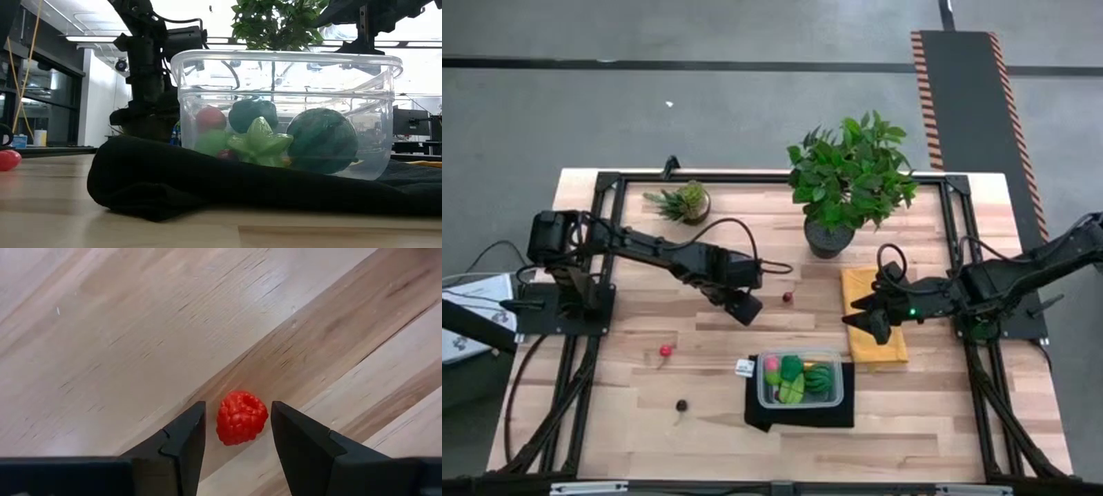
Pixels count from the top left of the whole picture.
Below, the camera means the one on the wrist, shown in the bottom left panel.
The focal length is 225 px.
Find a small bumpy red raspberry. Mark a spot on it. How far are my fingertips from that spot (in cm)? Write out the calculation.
Where the fingertips would meet: at (243, 413), depth ≈ 11.0 cm
Small bumpy red raspberry: at (241, 418), depth ≈ 10.4 cm
Forward = object depth - fingertip depth = 10.4 - 11.0 = -0.6 cm
Right of the fingertips ≈ -0.1 cm
Down from the fingertips ≈ 0.1 cm
Straight-line distance = sqrt(forward^2 + right^2 + down^2) = sqrt((-0.6)^2 + (-0.1)^2 + 0.1^2) = 0.6 cm
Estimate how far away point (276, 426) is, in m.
0.099
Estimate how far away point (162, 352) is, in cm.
11.1
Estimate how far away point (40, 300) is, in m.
0.100
